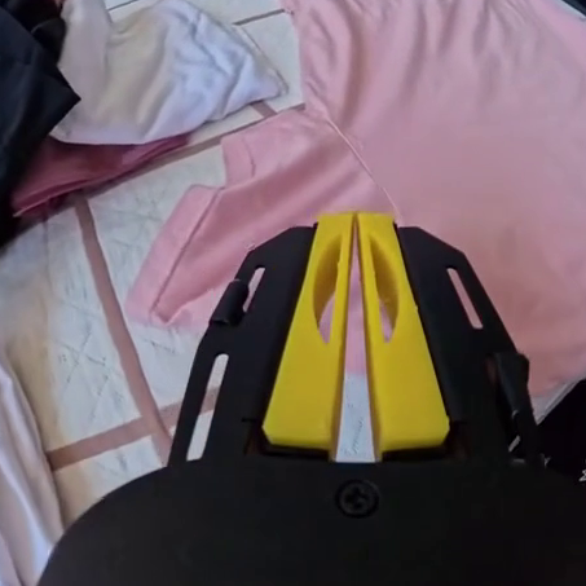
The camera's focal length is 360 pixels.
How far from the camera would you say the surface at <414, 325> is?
about 82 mm
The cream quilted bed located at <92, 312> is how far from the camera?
about 220 mm
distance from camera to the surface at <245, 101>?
about 273 mm
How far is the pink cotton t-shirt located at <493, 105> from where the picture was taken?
about 269 mm
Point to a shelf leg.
I can't see the shelf leg here.
